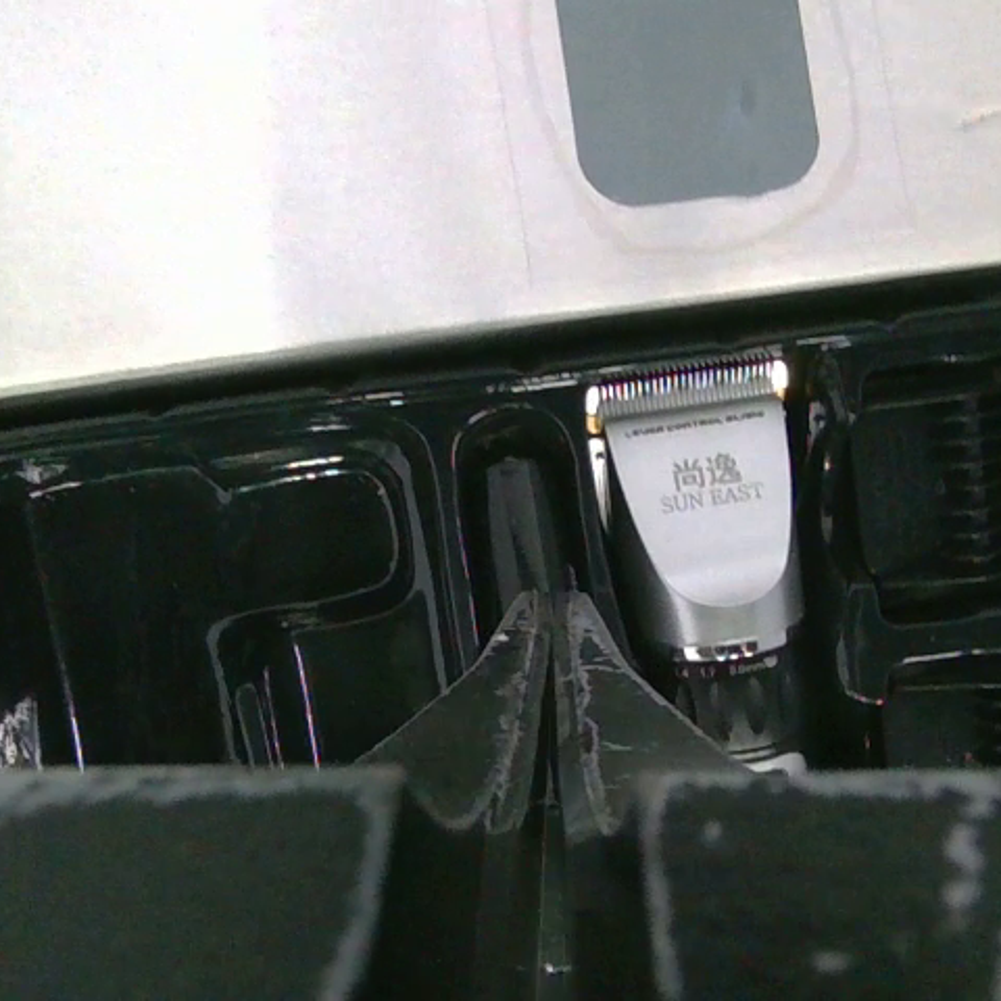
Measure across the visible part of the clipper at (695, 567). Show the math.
Real span ≈ 3.7 cm
Edge pixels: (620, 573), (797, 561)
Span in pixels = √((797 - 620)² + (573 - 561)²) = 177 px
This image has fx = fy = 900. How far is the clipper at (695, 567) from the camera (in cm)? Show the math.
Distance from the camera = focal length · real span / span in pixels = 900 · 3.7 / 177 = 18.8 cm
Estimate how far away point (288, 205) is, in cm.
15.5
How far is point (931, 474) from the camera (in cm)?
18.5
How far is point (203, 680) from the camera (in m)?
0.20
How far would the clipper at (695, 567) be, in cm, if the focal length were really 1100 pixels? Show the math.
Distance from the camera = focal length · real span / span in pixels = 1100 · 3.7 / 177 = 23.0 cm
